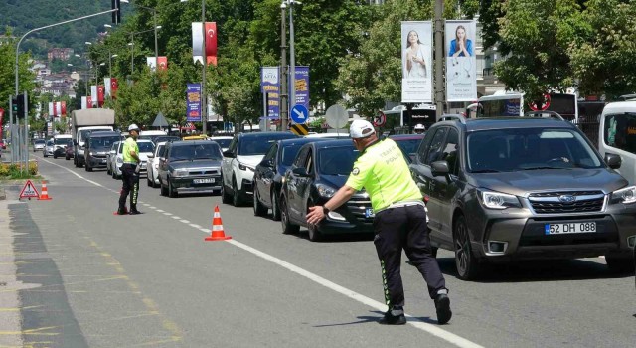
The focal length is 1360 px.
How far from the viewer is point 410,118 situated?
73.6 metres

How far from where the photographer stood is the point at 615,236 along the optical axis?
44.7 ft

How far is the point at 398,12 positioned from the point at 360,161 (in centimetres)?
6879

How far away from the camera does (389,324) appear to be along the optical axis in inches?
430

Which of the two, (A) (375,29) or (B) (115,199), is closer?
(B) (115,199)

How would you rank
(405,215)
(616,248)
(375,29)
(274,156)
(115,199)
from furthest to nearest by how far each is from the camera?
(375,29)
(115,199)
(274,156)
(616,248)
(405,215)

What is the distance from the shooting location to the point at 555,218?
13.5m

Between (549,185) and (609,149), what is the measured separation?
28.6 feet

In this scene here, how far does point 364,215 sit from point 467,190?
234 inches

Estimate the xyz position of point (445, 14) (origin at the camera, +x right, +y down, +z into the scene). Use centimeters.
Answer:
(671, -838, 7138)

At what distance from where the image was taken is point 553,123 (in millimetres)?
15133

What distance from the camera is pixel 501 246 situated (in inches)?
536

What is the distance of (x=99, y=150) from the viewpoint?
233ft

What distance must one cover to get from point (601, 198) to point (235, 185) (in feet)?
62.0

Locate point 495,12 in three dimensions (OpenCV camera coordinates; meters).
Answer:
(7.74, -7.04, 59.28)

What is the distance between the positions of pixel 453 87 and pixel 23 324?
19.8 meters

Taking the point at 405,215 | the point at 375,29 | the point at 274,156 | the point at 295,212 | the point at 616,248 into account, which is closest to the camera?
the point at 405,215

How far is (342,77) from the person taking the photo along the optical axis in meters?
79.6

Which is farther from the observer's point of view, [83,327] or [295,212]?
[295,212]

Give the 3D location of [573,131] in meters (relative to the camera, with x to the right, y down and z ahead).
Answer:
(2.83, -0.47, 15.04)

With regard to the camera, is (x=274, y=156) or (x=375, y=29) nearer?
(x=274, y=156)

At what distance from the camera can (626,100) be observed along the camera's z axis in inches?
892

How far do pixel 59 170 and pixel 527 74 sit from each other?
3776 cm
